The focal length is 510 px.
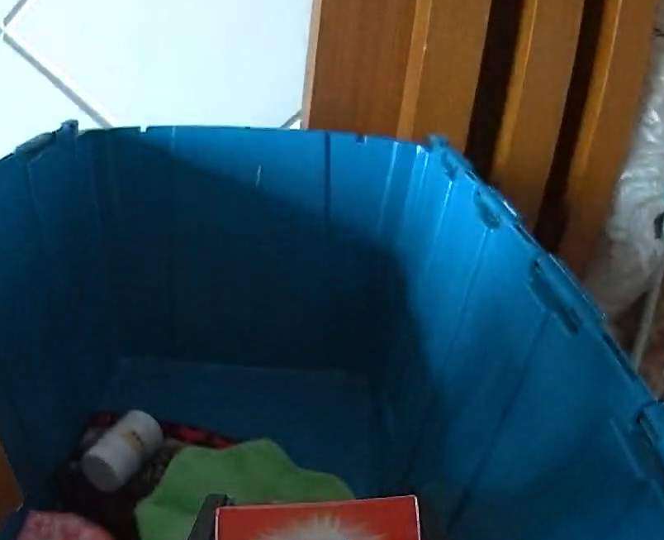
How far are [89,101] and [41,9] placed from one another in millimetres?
160

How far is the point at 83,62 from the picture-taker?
1.941 feet

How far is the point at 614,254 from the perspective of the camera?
72.5 centimetres

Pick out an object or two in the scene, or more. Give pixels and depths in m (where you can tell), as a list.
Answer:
- white bottle [120, 448]
- green cloth [247, 480]: 0.366 m

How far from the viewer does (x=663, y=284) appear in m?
0.74

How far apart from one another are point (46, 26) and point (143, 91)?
7.06 inches

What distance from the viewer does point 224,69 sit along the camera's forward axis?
60.9 cm

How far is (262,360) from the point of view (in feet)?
1.82

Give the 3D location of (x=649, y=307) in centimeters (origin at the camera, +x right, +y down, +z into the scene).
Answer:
(54.0, 4.0, 74.9)

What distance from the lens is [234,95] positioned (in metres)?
0.63

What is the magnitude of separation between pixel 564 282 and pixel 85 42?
64.2 centimetres

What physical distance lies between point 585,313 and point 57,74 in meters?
0.69

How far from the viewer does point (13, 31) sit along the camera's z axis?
55.7 cm

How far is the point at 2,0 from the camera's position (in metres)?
0.53

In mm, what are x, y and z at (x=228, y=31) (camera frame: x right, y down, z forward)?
(-126, -306, 586)
